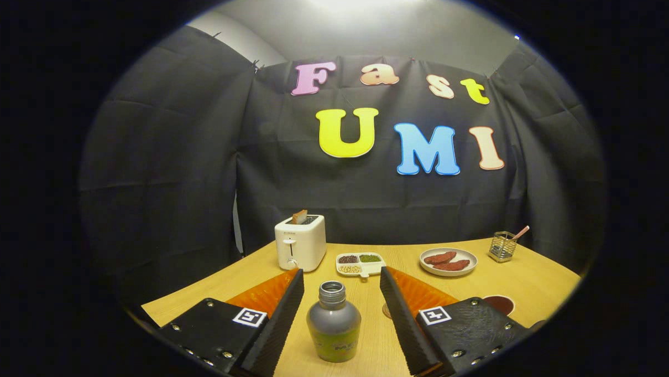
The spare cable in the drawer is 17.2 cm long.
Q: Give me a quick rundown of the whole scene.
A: A fisheye view shows a wooden table with a white toaster, a divided dish of small food items, a plate of reddish-brown food, a small wire basket and a grey-green bottle. Black curtains hang behind it with colourful letters on them. Two gripper jaws with square markers reach in from the bottom.
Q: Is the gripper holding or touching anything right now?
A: Nothing, jaws look open
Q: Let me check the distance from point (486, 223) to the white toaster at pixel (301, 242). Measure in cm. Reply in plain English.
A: My estimate is 92.7 cm.
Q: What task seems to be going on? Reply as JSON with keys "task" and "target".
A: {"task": "probably reaching to grasp a bottle", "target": "grey-green bottle"}
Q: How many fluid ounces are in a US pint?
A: There are 16 US fluid ounces in a US pint.
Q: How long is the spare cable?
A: The spare cable is 17.2 cm long.
